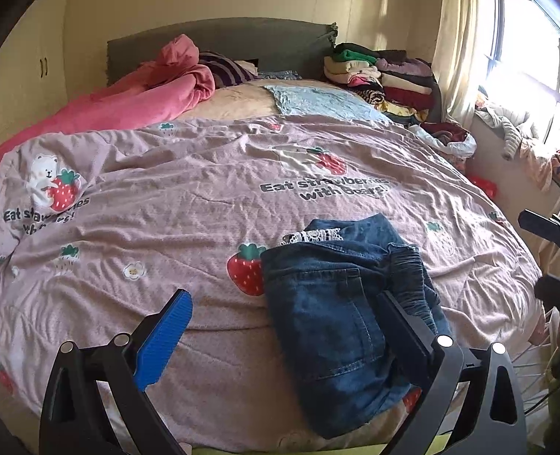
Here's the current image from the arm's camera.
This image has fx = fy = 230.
Operator: Which one is more distant from the lens: the mauve strawberry-print cover seen at (175, 209) or the pink blanket seen at (138, 102)?
Robot: pink blanket
Operator: What depth does the camera see the spot at (232, 388) at, in cm? Digits only.
Robot: 16.3
Operator: Does the spot at (137, 116) appear closer to the camera than the spot at (248, 45) in this picture? Write 1 for yes and 0 for no.
Robot: 1
Operator: Find the depth of the spot at (202, 157). In cm, please. Digits only.
Robot: 41.9
